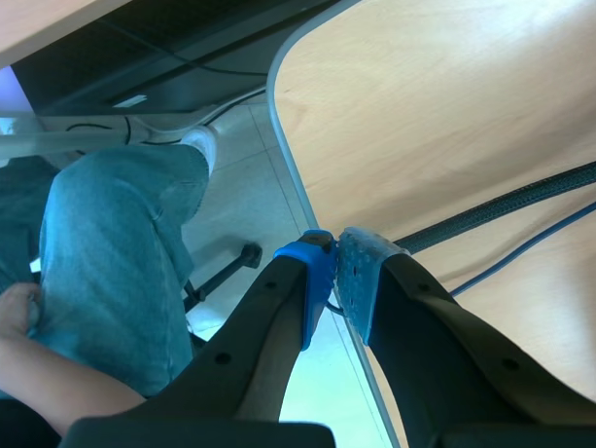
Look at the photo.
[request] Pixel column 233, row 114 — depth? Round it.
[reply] 1.02 m
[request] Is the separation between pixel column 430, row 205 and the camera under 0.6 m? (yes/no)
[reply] yes
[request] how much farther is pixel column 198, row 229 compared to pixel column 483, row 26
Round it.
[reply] 0.87 m
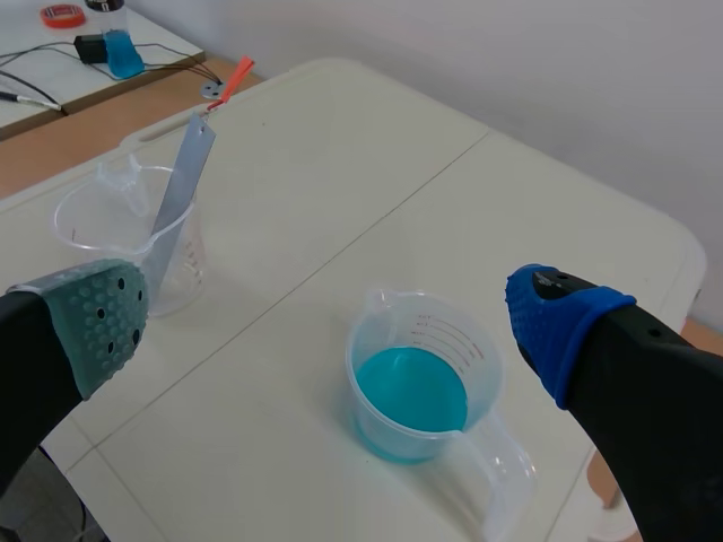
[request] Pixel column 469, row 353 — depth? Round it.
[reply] 0.29 m
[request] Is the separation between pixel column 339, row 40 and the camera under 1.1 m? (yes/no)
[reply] yes
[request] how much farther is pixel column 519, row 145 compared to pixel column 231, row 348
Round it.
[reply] 0.20 m
